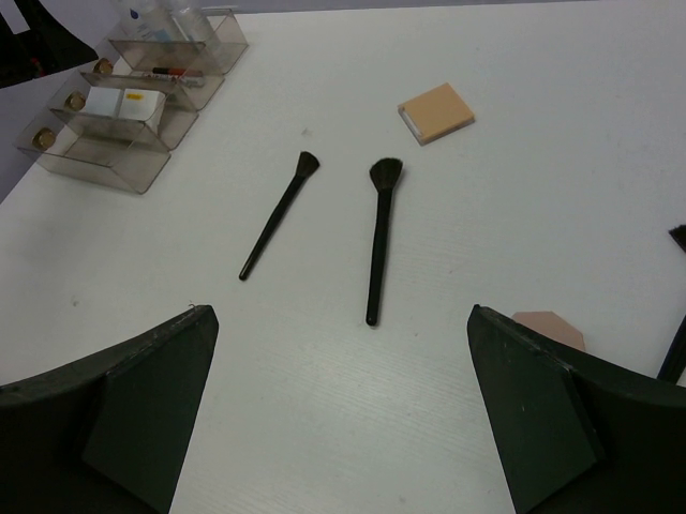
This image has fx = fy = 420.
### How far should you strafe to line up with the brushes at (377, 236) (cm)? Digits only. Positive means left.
-3.7

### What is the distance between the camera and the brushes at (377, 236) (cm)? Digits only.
42.3

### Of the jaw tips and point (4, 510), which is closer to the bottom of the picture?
point (4, 510)

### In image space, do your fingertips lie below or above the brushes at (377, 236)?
below

